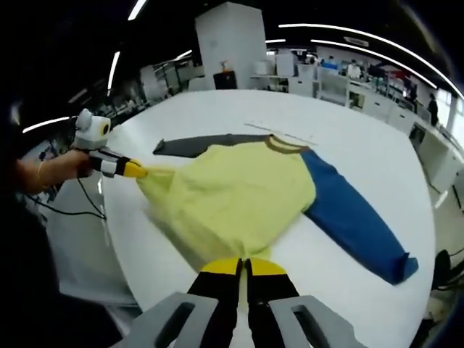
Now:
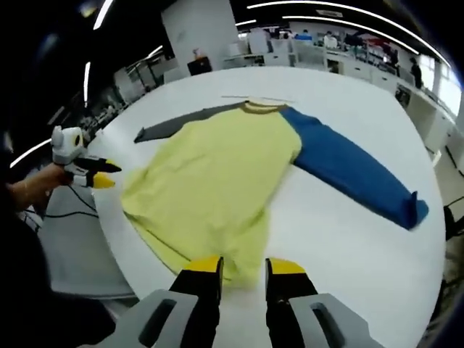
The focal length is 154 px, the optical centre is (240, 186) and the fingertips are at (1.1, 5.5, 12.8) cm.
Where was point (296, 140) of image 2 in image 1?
[312, 189]
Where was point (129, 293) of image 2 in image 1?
[132, 302]
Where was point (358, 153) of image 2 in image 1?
[366, 209]
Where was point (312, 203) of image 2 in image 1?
[313, 253]
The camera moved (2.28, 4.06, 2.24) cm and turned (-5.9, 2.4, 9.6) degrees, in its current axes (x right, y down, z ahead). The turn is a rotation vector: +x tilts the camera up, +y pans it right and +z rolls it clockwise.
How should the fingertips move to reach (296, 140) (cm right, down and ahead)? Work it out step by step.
Same point in image 1: (312, 189)
Lens distortion: too large to triangulate
Estimated depth ≈ 26.3 cm
Right of the camera ≈ 10.5 cm
Down from the camera ≈ -8.5 cm
Offset = (right, down, depth) − fingertips = (10.5, -8.5, 26.3) − (1.1, 5.5, 12.8) = (9.4, -14.0, 13.5) cm
Between the fingers? no
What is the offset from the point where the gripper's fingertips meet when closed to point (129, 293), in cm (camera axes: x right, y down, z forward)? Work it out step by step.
Same point in image 1: (132, 302)
Lens distortion: too large to triangulate
Estimated depth ≈ 15.3 cm
Right of the camera ≈ -17.8 cm
Down from the camera ≈ 17.2 cm
Offset = (right, down, depth) − fingertips = (-17.8, 17.2, 15.3) − (1.1, 5.5, 12.8) = (-18.9, 11.7, 2.5) cm
Between the fingers? no
